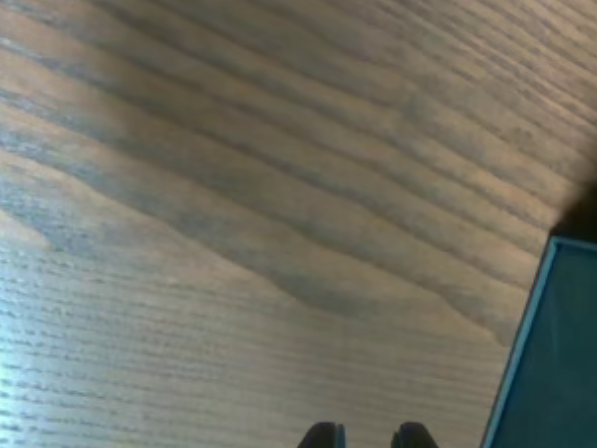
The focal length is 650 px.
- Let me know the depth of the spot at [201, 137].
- About 0.193m.
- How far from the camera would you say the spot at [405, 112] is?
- About 0.215m.
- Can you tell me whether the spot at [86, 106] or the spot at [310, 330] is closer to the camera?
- The spot at [86, 106].
